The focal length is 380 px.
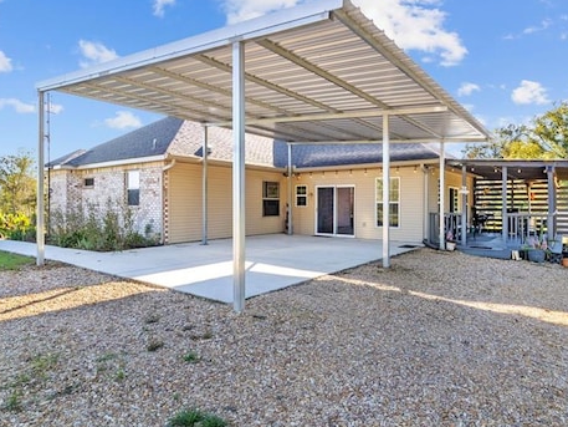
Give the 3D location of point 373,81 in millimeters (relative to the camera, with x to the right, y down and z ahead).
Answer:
(1531, -2246, 6375)

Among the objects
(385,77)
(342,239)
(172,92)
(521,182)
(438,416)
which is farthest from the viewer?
(521,182)

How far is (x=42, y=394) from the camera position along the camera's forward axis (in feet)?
9.69

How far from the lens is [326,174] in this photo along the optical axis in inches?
584

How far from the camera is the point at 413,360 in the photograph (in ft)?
12.0

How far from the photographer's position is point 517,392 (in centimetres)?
308

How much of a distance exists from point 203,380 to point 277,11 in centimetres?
397

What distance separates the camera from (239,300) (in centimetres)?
490

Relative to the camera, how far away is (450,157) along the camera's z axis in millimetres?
12400

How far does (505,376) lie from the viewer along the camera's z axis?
337cm

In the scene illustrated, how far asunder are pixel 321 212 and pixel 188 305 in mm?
10407

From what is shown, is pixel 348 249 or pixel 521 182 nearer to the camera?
pixel 348 249

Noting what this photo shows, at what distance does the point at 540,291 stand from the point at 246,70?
6.60 m

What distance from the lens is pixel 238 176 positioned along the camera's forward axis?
4.90 meters

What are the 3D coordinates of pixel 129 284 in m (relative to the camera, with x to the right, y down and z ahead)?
(-2.59, 1.19, 6.44)

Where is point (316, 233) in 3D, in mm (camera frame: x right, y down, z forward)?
(1323, 796, 15186)

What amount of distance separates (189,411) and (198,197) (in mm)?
10533

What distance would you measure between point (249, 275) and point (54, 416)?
4.57 m

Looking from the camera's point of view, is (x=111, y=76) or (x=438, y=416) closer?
(x=438, y=416)

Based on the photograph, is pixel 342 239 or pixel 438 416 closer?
pixel 438 416

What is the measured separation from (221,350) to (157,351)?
628 millimetres

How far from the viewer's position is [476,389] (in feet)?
10.2

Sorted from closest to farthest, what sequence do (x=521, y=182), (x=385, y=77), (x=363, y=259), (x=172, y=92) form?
1. (x=385, y=77)
2. (x=172, y=92)
3. (x=363, y=259)
4. (x=521, y=182)
